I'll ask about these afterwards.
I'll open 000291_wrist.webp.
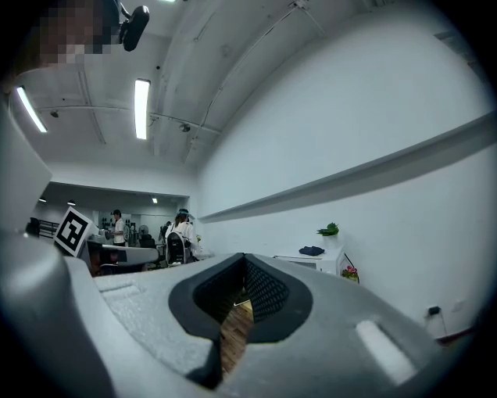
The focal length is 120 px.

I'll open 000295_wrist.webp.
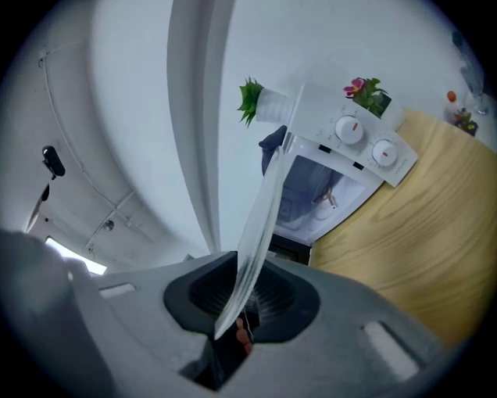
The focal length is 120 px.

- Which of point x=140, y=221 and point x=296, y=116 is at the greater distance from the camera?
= point x=140, y=221
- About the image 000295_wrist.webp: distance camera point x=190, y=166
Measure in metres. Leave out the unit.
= 0.64
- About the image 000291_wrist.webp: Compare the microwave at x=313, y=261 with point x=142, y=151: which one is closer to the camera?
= microwave at x=313, y=261
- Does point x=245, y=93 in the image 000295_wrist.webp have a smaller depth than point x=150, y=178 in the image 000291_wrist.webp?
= Yes
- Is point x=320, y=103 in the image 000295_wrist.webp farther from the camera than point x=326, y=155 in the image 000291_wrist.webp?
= No
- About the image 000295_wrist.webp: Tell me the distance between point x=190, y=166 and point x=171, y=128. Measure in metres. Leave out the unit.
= 0.25
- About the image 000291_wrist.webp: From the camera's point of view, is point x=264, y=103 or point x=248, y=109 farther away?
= point x=248, y=109
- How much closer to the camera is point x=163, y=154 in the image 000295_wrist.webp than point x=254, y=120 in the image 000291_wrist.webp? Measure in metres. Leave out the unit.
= 0.77
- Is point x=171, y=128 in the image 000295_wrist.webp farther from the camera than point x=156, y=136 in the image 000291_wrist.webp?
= No
